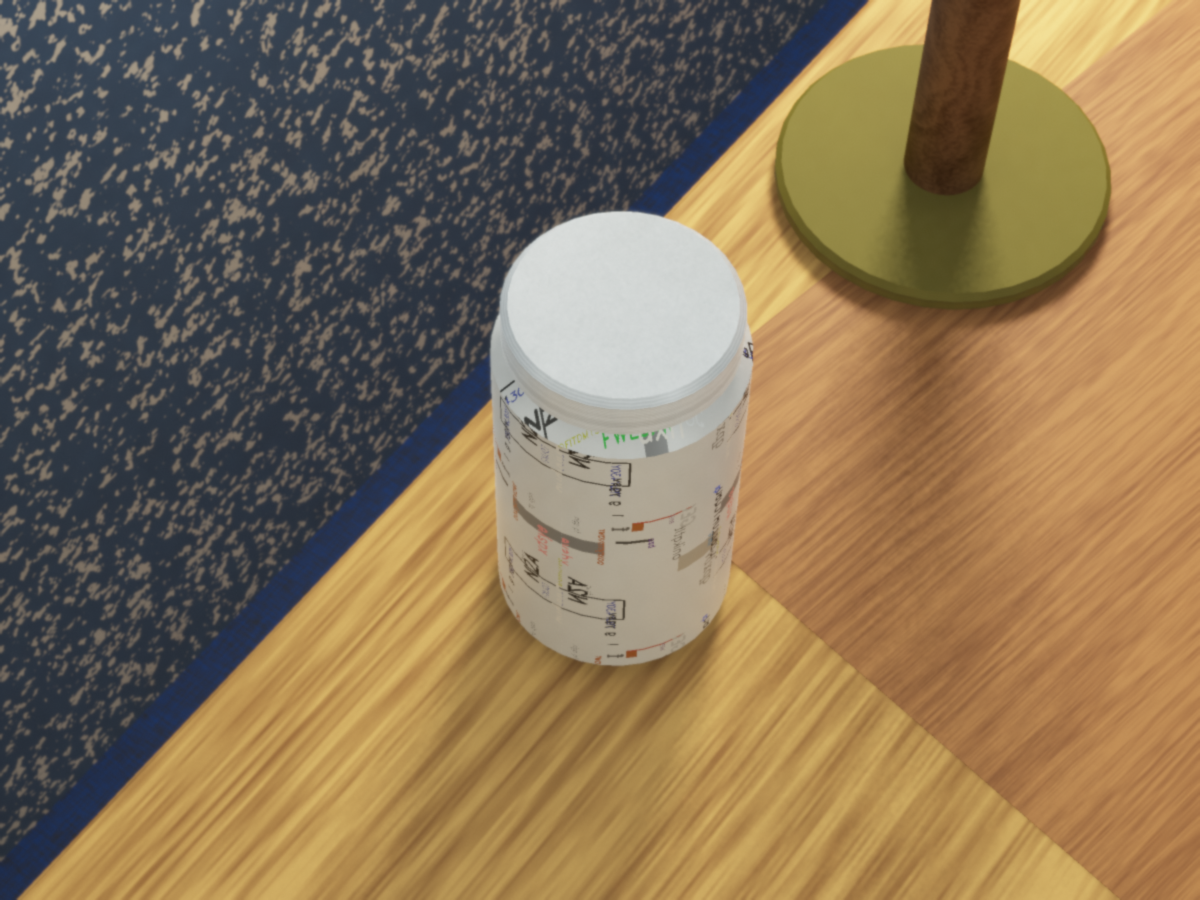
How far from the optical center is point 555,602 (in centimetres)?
70.1

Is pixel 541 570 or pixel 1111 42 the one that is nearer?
pixel 541 570

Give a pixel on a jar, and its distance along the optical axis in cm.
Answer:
(618,435), 63.1 cm

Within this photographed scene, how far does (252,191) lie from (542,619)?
0.54 metres

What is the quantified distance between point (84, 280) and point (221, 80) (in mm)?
109

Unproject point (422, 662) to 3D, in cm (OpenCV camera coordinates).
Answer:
(-5.2, 6.2, 72.8)

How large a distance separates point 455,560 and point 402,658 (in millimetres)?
36

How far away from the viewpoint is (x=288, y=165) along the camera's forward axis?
1222 mm

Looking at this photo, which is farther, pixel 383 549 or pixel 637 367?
pixel 383 549

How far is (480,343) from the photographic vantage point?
1.53 metres

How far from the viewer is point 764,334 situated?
31.33 inches

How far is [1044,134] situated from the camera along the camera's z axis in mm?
834

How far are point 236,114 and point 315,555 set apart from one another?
0.38m

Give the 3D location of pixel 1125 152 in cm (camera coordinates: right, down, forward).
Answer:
(17.6, -10.0, 84.0)

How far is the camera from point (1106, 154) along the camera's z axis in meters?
0.83

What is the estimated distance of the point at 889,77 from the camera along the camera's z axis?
847 millimetres

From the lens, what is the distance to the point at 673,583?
0.69 m

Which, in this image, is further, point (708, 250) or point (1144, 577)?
point (1144, 577)
